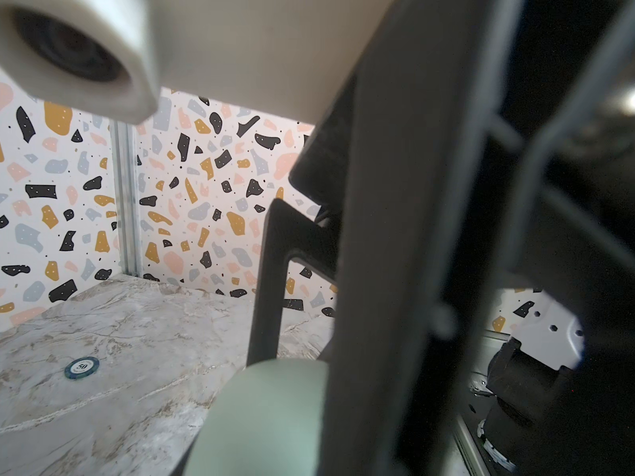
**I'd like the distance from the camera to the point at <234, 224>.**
65.3 centimetres

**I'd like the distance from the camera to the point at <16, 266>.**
41.7 centimetres

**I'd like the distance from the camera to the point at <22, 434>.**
25.9 centimetres

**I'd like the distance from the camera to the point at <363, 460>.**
3.4 centimetres

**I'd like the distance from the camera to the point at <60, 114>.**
46.2 centimetres

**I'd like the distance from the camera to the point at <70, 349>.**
38.1 centimetres

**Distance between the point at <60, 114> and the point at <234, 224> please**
37.5 centimetres

